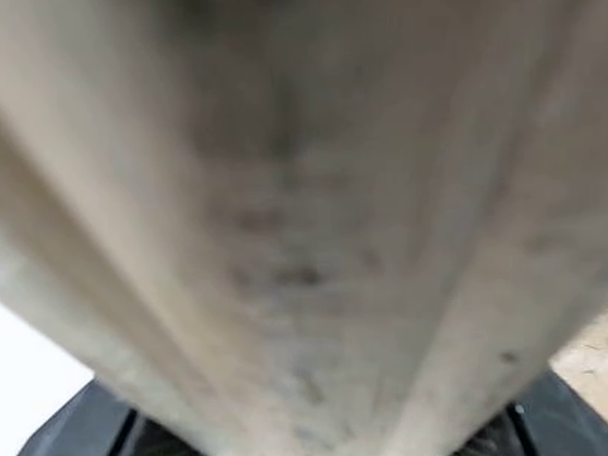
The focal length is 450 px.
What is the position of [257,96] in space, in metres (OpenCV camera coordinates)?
(-0.003, -0.009, 0.032)

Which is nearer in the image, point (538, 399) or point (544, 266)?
point (544, 266)

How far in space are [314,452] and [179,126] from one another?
51mm

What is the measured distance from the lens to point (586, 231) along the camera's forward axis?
1.44 inches

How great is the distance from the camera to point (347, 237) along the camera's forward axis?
38 millimetres

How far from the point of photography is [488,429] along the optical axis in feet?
0.204

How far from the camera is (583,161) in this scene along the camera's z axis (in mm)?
33

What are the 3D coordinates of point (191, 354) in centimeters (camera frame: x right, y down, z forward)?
(-1.3, 1.4, 5.1)

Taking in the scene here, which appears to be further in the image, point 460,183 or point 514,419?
point 514,419

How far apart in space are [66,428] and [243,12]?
0.059 metres

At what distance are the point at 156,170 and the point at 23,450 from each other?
0.162 feet

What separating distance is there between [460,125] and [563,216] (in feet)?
0.040

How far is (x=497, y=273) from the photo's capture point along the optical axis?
4.0 centimetres

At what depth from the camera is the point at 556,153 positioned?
0.108 feet

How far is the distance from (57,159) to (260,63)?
1.8cm

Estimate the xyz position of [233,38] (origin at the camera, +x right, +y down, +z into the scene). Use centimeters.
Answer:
(-0.4, -1.1, 3.0)

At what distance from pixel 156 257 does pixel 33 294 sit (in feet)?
0.042

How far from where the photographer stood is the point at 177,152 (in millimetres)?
34

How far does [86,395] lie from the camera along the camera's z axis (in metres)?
0.066

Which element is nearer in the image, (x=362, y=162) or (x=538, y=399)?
(x=362, y=162)

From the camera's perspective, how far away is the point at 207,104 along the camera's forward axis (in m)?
0.033
